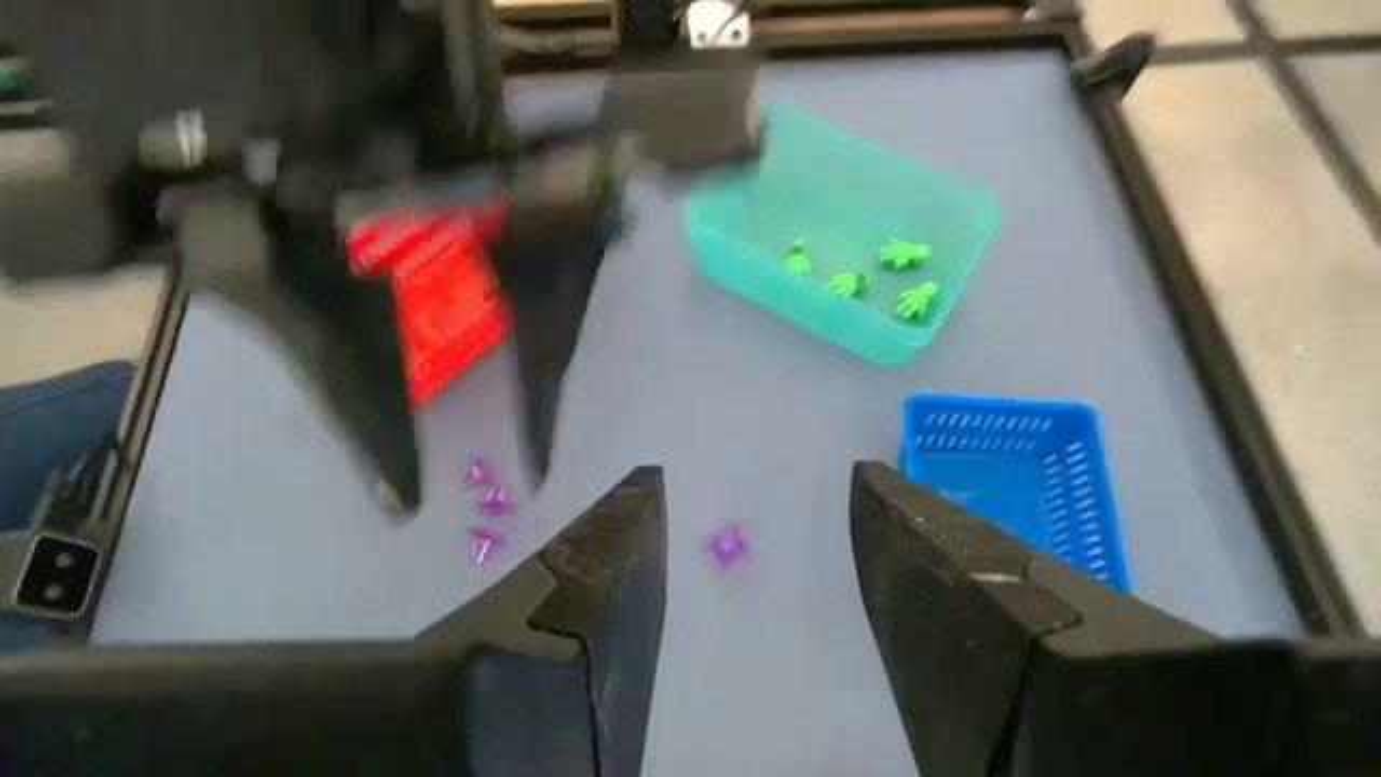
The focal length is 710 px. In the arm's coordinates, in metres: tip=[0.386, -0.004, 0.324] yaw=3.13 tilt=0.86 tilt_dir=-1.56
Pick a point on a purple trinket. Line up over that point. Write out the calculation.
Purple trinket: at (486, 540)
Going straight down, the gripper lands at: (728, 695)
Offset right in the picture ≈ -0.148 m
Offset up in the picture ≈ 0.087 m
Picture right, in the arm's axes = (cos(yaw), sin(yaw)) = (cos(3.13), sin(3.13)) = (-1.000, 0.012)
Picture up, in the arm's axes = (-sin(yaw), cos(yaw)) = (-0.012, -1.000)
Move = offset right · picture right + offset up · picture up = -0.148 · (-1.000, 0.012) + 0.087 · (-0.012, -1.000) = (0.147, -0.089) m
Target = tip + move = (0.386, -0.004) + (0.147, -0.089) = (0.533, -0.093) m
Length of the move = √(0.147² + (-0.089)²) = 0.172 m
Lined up already (within 0.02 m)? 0.172 ≥ 0.02, so no
